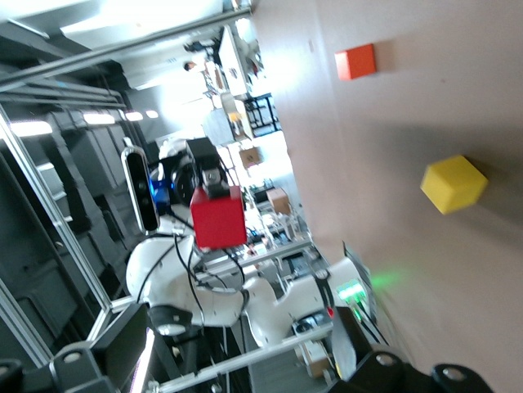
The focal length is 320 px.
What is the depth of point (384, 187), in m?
0.679
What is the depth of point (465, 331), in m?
0.544
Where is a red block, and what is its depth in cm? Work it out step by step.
Position in the image: (355, 63)
Edges: (337, 67), (374, 58)
Size in pixels = sqrt((374 - 337)^2 + (67 - 58)^2) = 38 px
True size: about 6.5 cm
Distance = focal length * true size / size in pixels = 320 * 6.5 / 38 = 54.7 cm
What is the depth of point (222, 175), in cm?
33.4
